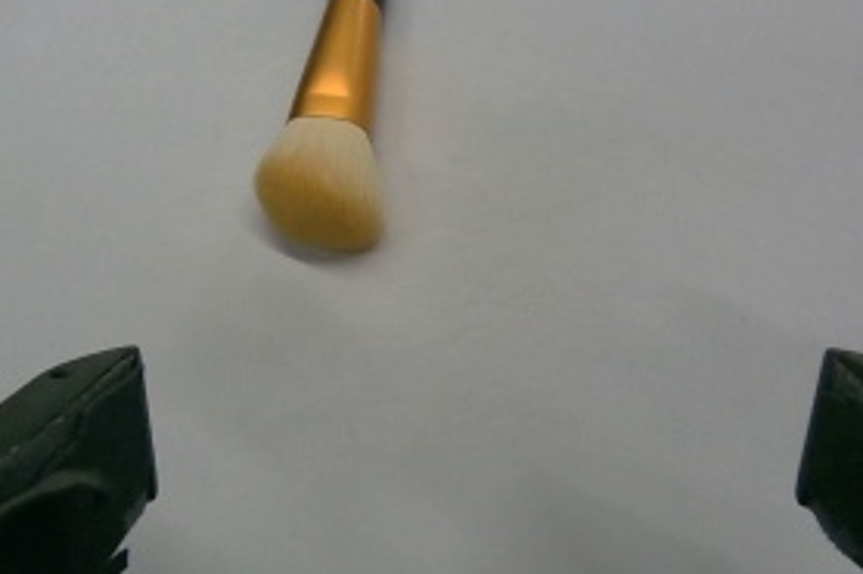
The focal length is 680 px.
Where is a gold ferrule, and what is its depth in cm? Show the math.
Location: (339, 85)
Endpoints: (311, 52), (375, 64)
Span in the image = sqrt((375 - 311)^2 + (64 - 52)^2) = 65 px
Real span ≈ 1.8 cm
Depth = focal length * real span / span in the image = 680 * 1.8 / 65 = 18.8 cm
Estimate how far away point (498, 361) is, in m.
0.159
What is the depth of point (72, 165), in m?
0.202
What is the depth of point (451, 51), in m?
0.199
